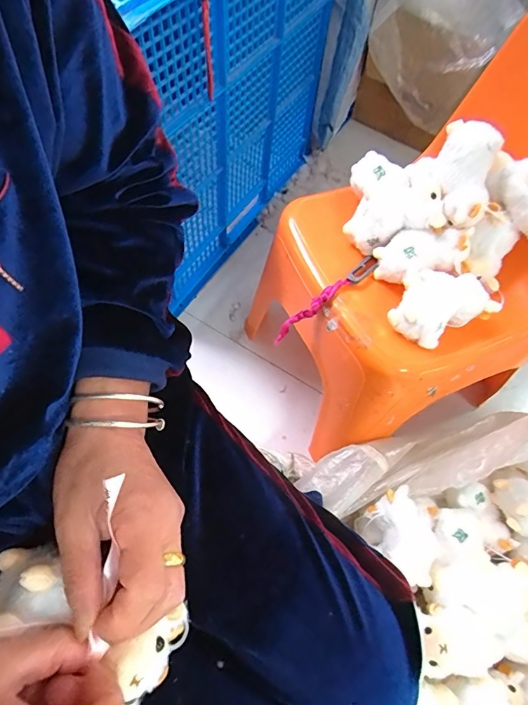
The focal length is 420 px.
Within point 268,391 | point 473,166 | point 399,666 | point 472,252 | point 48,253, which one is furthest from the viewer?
point 268,391

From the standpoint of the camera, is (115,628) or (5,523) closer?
(115,628)

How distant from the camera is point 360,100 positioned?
1.21 metres

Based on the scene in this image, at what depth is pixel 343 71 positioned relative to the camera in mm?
859

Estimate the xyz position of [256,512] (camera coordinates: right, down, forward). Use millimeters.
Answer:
(-5, 119, 311)

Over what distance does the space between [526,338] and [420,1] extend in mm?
796

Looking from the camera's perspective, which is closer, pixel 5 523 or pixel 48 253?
pixel 48 253

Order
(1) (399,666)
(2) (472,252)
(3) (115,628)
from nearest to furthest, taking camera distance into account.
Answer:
1. (3) (115,628)
2. (1) (399,666)
3. (2) (472,252)

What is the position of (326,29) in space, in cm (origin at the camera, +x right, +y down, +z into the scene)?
(12.4, -64.0, 84.1)

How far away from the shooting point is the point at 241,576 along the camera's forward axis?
0.939 feet

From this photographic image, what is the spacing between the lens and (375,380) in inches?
20.38

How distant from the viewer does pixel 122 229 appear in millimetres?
323

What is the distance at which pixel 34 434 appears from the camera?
0.27m

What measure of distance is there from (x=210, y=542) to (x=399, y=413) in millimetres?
367

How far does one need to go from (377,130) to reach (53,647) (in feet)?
4.39

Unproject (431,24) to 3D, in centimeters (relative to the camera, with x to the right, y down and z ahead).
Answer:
(35.6, -69.8, 90.5)

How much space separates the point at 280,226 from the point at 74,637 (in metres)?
0.53

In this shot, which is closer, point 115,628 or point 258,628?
point 115,628

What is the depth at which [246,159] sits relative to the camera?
2.810ft

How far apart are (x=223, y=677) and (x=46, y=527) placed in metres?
0.16

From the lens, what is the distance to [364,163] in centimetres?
59.7

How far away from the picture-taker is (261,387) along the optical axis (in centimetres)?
82.5

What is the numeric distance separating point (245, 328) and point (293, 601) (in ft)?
2.10
